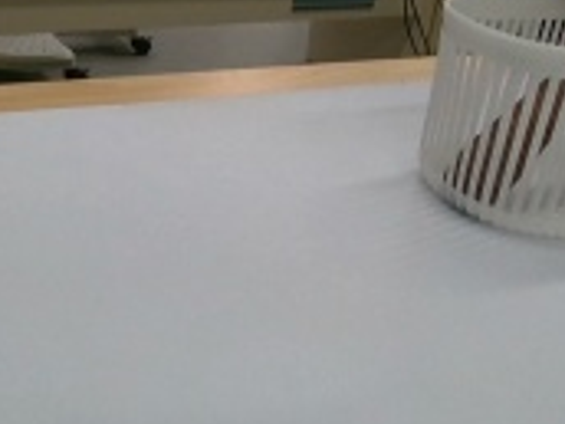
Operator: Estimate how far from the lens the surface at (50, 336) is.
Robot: 0.255 metres
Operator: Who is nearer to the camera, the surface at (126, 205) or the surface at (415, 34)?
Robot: the surface at (126, 205)
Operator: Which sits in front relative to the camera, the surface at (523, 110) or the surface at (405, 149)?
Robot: the surface at (523, 110)
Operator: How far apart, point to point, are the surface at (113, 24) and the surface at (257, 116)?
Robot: 1.119 metres
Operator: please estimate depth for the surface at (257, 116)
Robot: 0.440 metres
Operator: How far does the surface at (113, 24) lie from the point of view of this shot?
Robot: 1.453 metres
